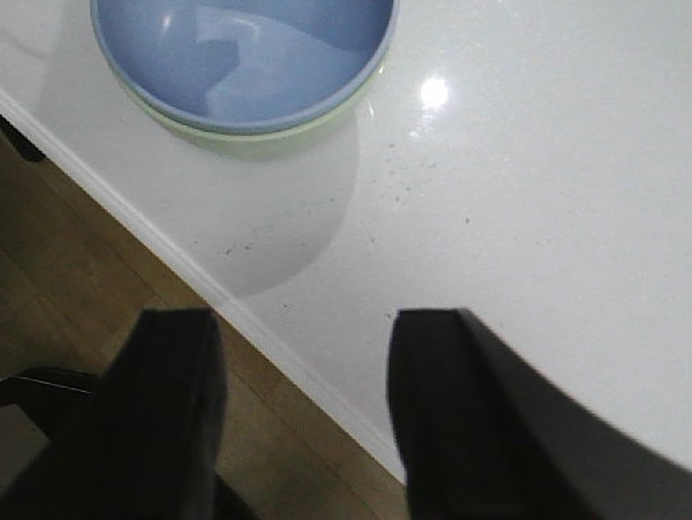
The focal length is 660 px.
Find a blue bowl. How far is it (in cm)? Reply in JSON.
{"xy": [245, 31], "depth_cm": 34.9}
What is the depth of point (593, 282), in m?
0.305
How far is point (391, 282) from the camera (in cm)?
30.7
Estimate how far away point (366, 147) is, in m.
0.336
